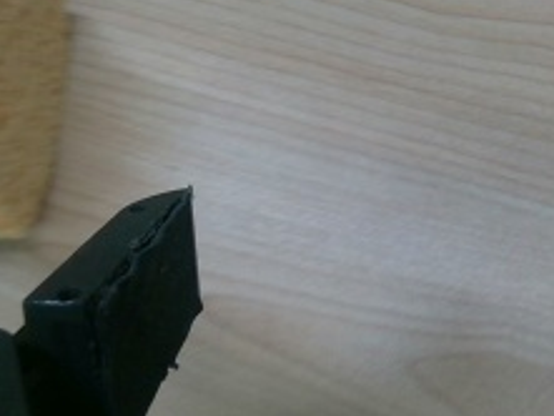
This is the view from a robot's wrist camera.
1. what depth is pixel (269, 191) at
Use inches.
Roughly 6 in from the viewpoint.
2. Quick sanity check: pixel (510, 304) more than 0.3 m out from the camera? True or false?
false
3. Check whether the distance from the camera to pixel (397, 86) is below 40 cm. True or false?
true
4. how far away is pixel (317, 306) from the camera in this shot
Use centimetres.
Depth: 15 cm.
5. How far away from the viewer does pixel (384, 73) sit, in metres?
About 0.17 m.
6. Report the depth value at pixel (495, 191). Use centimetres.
The depth is 15 cm.
